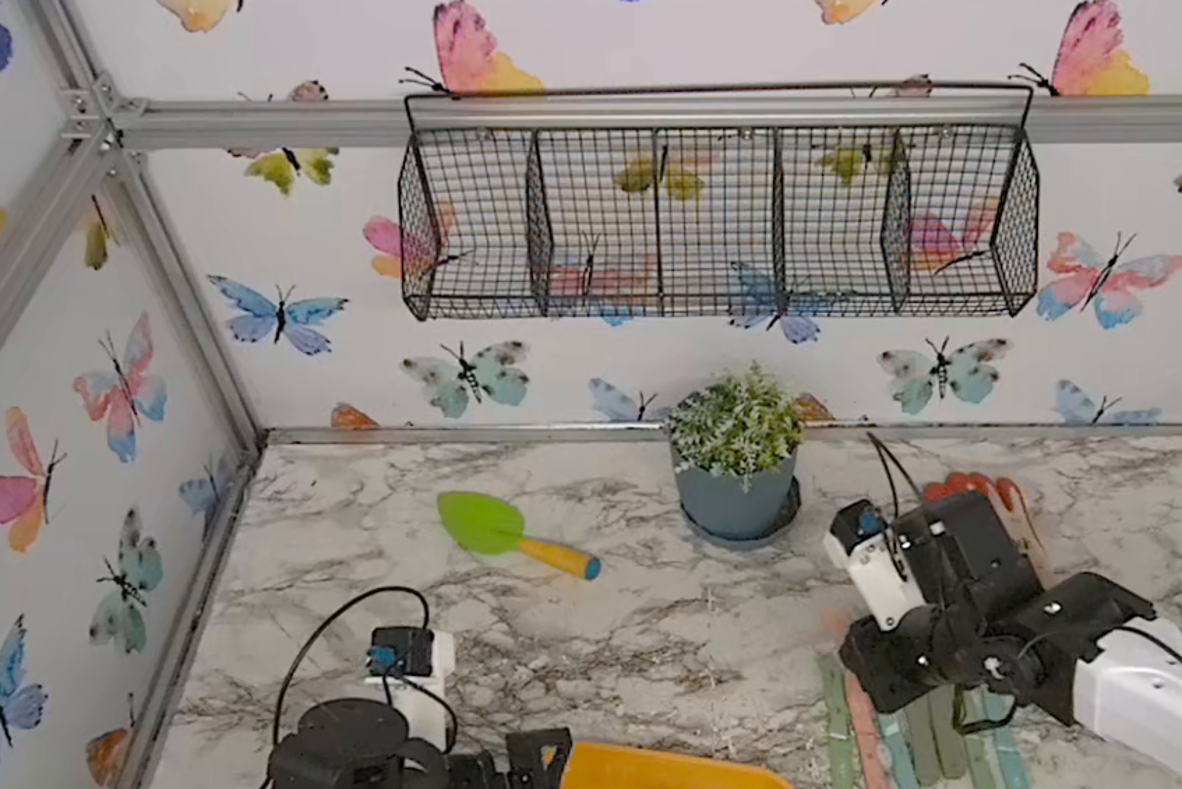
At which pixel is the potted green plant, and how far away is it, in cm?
(737, 439), 101.2 cm
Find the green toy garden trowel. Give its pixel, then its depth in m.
(489, 524), 1.155 m
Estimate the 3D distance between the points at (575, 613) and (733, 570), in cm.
17.1
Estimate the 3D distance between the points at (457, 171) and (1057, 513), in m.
0.719
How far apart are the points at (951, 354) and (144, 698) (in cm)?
94.5
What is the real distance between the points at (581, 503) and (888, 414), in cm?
39.0
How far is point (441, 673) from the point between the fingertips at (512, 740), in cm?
11.3
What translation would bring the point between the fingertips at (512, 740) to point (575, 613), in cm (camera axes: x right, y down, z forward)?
0.7, -6.6, 32.5
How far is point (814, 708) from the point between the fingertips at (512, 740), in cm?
35.2
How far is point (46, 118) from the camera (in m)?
0.915
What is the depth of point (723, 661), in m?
1.037
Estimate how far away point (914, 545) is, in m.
0.680
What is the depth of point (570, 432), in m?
1.268
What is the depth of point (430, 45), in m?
0.926
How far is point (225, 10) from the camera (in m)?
0.898
